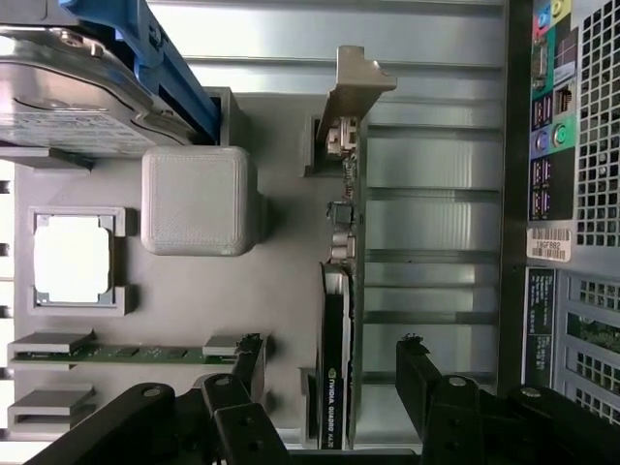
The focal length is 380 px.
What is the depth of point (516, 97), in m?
0.23
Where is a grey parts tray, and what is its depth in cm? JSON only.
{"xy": [281, 145], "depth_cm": 23.8}
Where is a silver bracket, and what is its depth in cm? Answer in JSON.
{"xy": [355, 89], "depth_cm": 12.2}
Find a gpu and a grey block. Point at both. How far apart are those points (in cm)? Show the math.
Gpu: at (339, 329), depth ~ 16.3 cm
Grey block: at (198, 198), depth ~ 9.7 cm
Offset across the image ~ 6.4 cm
Depth offset = 16.3 - 9.7 = 6.6 cm
Total distance = sqrt(offset across the image**2 + depth offset**2) = sqrt(6.4**2 + 6.6**2) = 9.2 cm
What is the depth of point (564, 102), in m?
0.20
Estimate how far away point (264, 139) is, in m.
0.24
